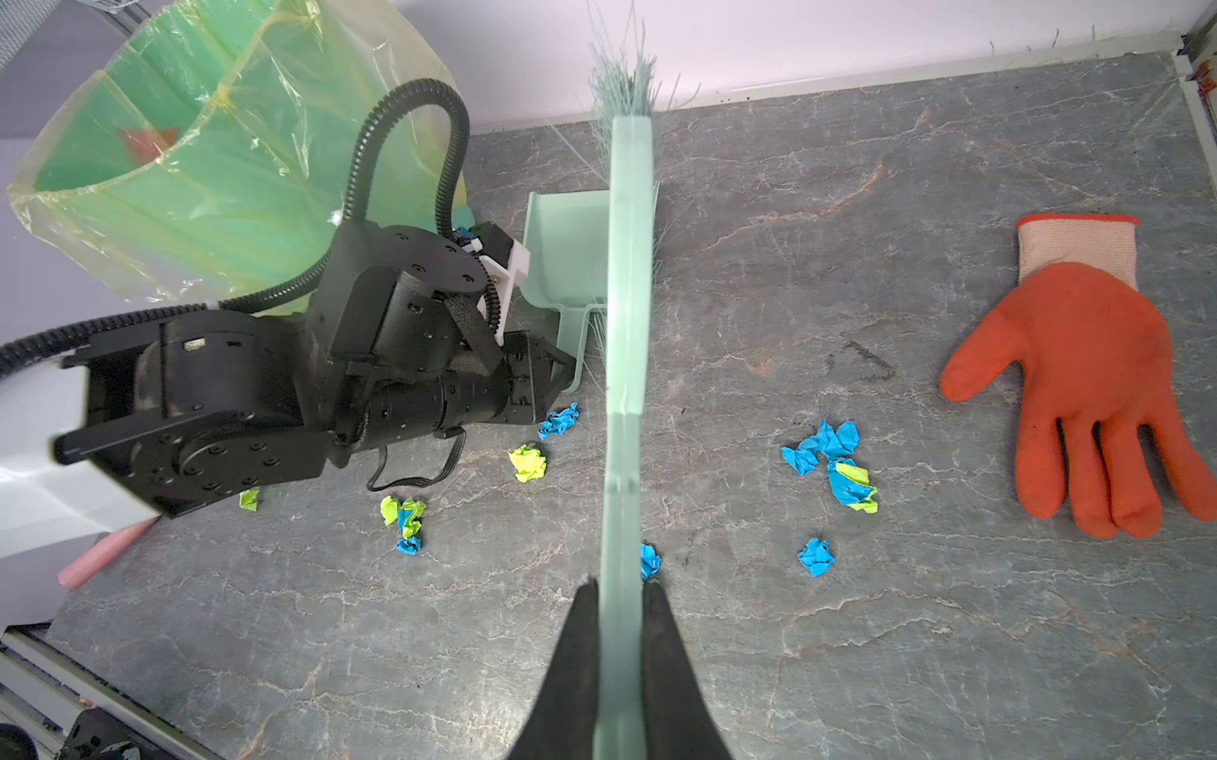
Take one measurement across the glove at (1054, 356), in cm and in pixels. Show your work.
Real size ≈ 21.1 cm
Edge pixels: (1018, 236), (1109, 538)
Size in pixels = √((1109 − 1018)² + (538 − 236)²) = 315 px
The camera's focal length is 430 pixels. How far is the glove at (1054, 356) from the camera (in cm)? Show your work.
Depth = focal length × real size ÷ size in pixels = 430 × 21.1 ÷ 315 = 28.8 cm
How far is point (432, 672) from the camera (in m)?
0.361
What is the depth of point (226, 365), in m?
0.192
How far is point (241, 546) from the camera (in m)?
0.473
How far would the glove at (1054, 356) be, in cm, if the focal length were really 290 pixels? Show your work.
Depth = focal length × real size ÷ size in pixels = 290 × 21.1 ÷ 315 = 19.4 cm
